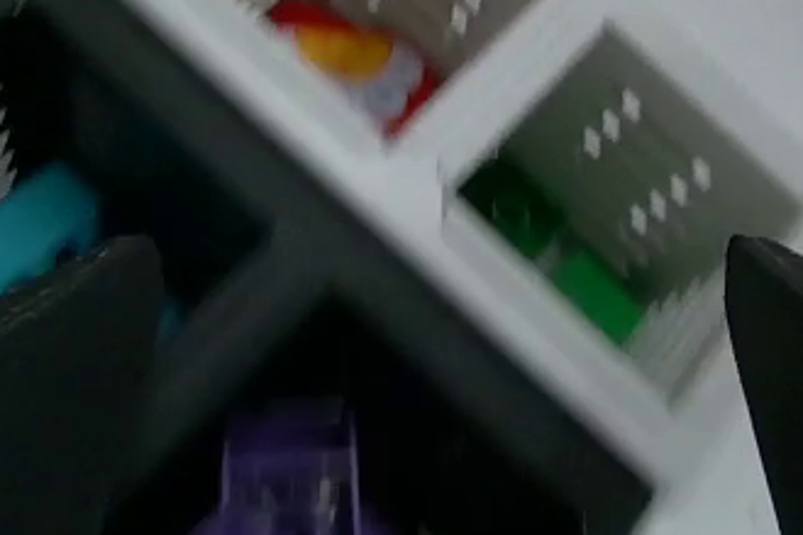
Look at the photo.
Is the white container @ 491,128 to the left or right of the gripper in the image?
Right.
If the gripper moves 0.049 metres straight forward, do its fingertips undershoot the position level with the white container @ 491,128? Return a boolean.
True
